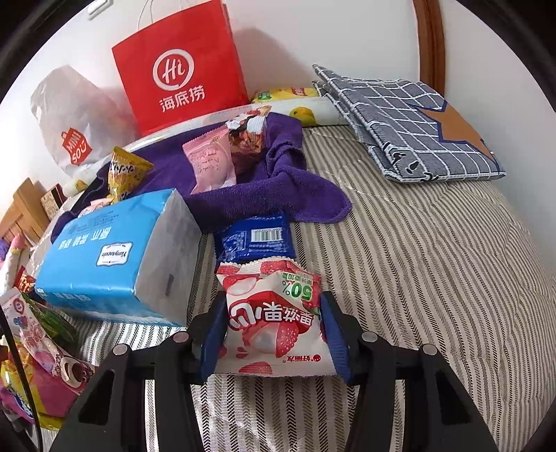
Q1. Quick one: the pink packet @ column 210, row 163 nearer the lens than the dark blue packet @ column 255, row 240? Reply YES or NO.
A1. NO

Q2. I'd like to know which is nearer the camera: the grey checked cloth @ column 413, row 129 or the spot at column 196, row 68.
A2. the grey checked cloth @ column 413, row 129

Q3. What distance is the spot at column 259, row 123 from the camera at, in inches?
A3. approximately 7.4 inches

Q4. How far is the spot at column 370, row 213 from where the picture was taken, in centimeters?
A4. approximately 17.1 centimeters

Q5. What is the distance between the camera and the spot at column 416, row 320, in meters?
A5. approximately 0.105 meters

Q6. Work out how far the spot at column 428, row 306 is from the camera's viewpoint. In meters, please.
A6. approximately 0.110 meters

